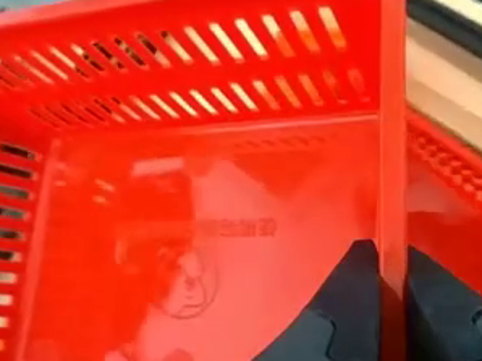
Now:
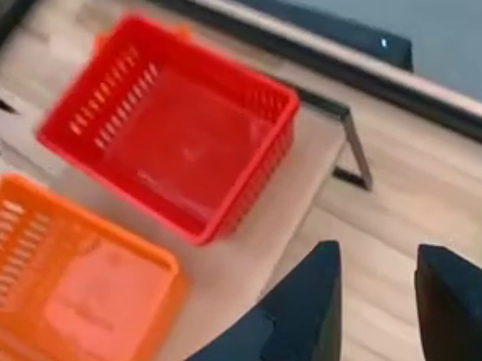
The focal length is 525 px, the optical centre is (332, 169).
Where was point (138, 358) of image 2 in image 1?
out of view
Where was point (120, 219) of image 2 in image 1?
hidden
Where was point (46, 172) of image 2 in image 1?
hidden
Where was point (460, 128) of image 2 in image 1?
out of view
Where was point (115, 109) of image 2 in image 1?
hidden
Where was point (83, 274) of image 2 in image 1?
out of view
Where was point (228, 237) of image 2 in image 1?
out of view
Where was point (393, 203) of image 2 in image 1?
out of view
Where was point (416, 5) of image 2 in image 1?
out of view
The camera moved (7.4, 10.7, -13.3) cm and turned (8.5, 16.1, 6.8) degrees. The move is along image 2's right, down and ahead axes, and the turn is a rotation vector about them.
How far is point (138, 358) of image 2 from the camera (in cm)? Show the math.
In image 1: out of view, so can't triangulate
Depth by eye ≈ 32.4 cm
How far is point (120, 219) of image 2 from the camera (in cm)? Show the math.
In image 1: hidden, so can't triangulate
Depth by eye ≈ 40.8 cm
